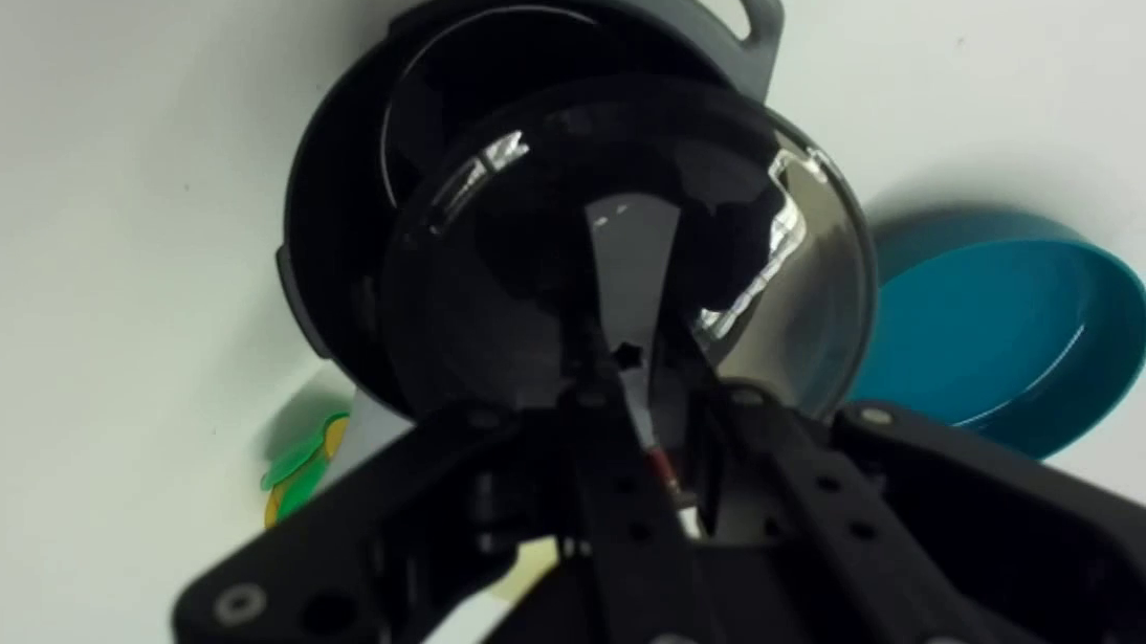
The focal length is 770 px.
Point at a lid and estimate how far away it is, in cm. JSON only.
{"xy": [631, 216], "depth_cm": 16.4}
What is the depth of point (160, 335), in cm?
29.8
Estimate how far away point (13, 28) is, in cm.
23.7
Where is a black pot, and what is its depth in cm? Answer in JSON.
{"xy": [333, 315], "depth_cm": 19.5}
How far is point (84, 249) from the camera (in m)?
0.28
